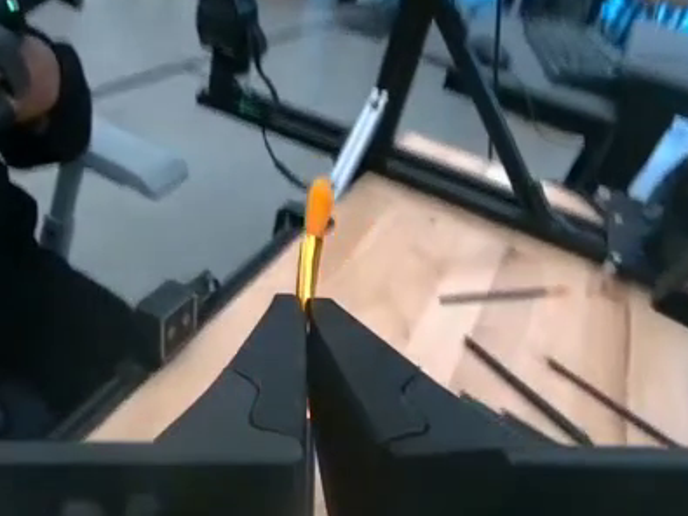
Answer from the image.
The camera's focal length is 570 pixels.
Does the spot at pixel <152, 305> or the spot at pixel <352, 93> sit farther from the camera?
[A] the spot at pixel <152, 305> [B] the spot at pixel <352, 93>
B
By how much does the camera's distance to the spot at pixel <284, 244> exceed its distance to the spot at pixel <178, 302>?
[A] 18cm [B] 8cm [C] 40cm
A
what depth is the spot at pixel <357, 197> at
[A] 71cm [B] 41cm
A
